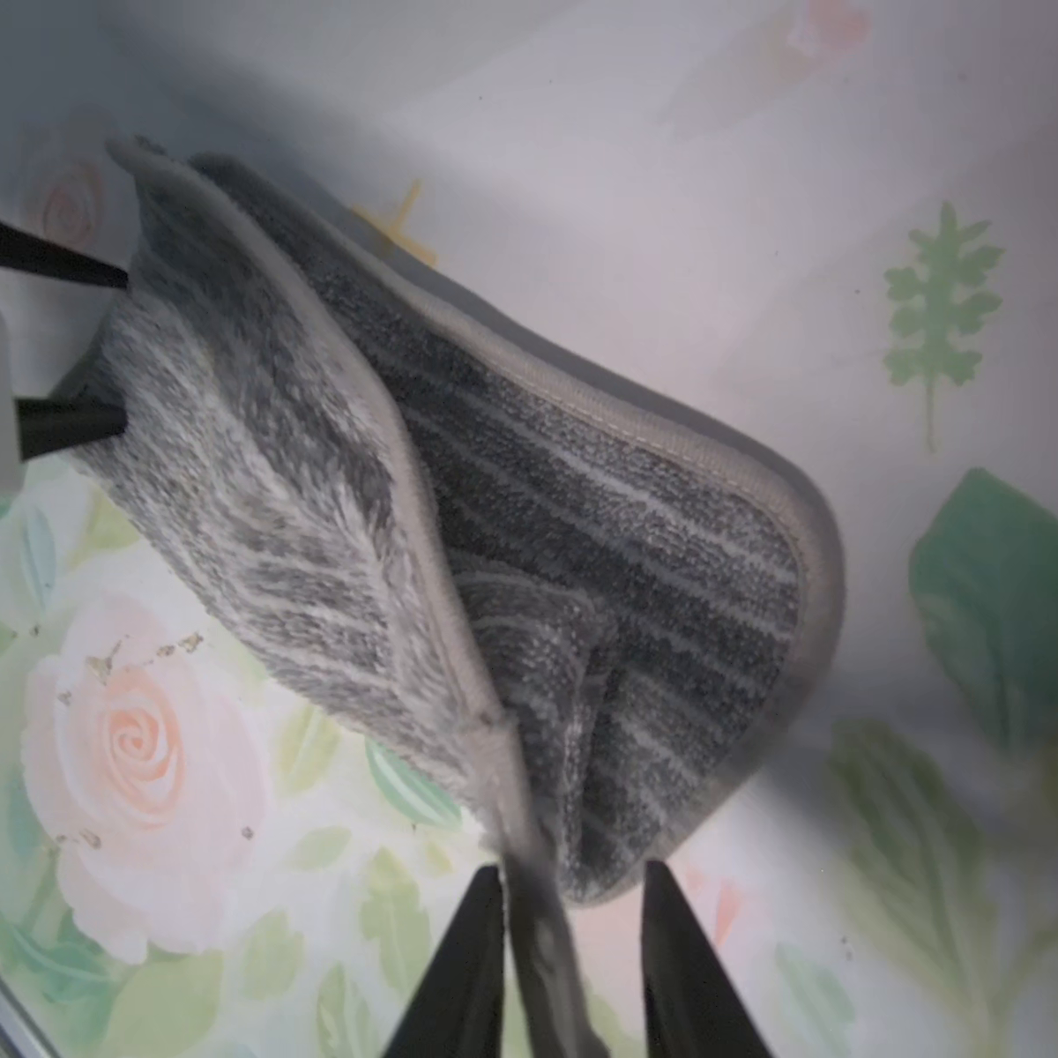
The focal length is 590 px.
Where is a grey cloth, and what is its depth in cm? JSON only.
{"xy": [545, 589], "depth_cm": 13.9}
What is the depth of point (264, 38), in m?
0.18
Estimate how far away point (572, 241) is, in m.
0.15
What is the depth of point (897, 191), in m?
0.13
